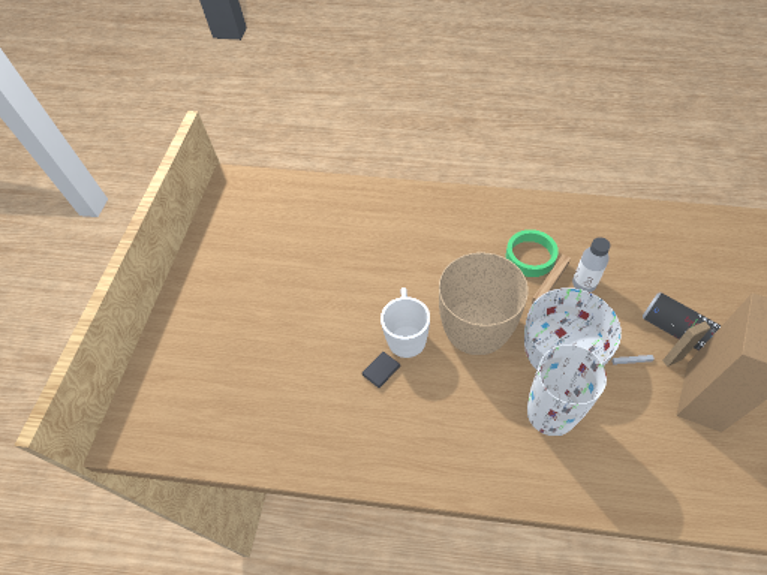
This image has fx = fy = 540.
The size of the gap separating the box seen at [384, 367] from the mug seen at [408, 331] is 1.0 cm.
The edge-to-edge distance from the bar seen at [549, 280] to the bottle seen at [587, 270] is 2.1 cm.
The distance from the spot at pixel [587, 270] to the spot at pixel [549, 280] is 7.1 cm.
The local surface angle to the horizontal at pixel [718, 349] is 90 degrees.
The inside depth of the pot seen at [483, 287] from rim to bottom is 11.4 cm.
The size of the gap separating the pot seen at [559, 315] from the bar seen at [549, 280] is 1.5 cm.
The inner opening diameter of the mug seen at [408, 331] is 7.0 cm.
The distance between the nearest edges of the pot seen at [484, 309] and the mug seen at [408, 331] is 1.7 cm.
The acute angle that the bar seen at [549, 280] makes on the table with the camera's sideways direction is 54 degrees.
